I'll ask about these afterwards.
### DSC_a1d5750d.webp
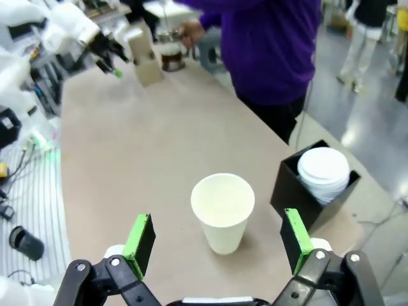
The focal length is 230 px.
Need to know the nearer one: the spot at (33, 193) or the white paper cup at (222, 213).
the white paper cup at (222, 213)
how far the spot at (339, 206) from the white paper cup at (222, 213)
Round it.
roughly 0.23 m
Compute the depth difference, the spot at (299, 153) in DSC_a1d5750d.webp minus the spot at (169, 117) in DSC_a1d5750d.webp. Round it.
roughly -0.31 m
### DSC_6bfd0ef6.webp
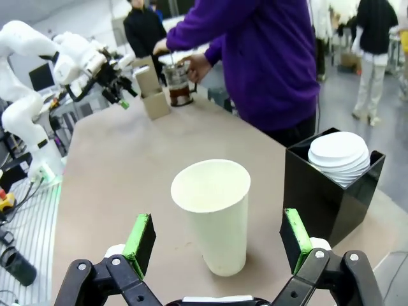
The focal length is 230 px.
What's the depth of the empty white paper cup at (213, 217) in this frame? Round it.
roughly 0.23 m
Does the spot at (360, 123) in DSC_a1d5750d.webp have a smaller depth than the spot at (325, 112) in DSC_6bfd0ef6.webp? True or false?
true
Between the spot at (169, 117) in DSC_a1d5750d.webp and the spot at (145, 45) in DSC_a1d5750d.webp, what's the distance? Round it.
roughly 0.35 m
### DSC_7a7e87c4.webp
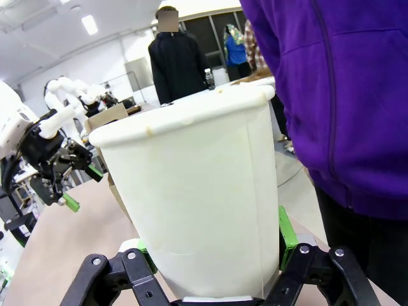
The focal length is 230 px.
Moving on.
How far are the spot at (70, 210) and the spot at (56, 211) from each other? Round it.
roughly 0.08 m
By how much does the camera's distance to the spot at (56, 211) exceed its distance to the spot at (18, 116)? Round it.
roughly 0.32 m
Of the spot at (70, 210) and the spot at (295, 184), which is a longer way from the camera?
the spot at (295, 184)
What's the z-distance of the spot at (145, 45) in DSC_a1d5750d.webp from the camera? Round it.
roughly 0.81 m
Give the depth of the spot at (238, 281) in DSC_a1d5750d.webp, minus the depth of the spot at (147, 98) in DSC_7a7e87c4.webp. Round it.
-5.58 m
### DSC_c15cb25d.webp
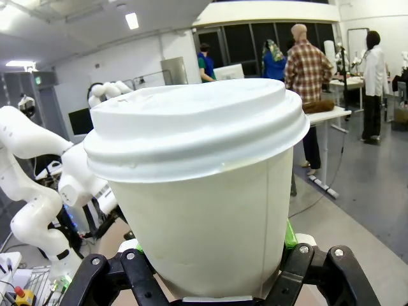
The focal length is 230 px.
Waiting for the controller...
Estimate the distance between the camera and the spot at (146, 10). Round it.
roughly 3.43 m
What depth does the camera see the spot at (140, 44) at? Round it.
roughly 5.59 m
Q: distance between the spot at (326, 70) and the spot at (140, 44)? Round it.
roughly 4.99 m
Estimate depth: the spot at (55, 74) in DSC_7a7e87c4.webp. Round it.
roughly 5.01 m
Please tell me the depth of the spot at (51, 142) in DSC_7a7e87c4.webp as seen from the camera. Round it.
roughly 0.36 m
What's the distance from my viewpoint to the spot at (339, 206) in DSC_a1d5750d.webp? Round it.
roughly 0.39 m
